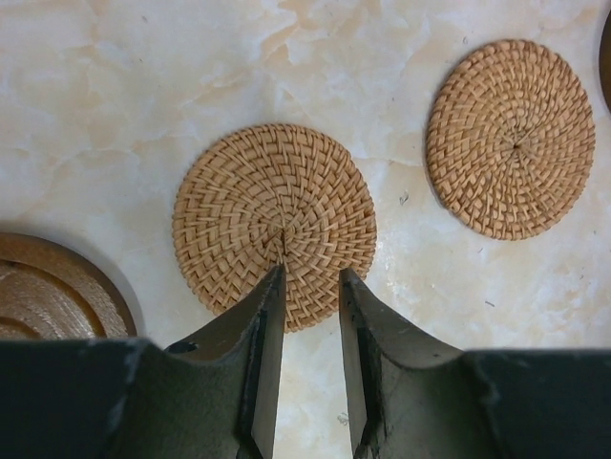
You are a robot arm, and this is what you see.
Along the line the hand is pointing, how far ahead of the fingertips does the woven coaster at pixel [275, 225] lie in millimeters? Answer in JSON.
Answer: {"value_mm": 33}
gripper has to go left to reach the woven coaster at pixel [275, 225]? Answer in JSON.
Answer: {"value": true}
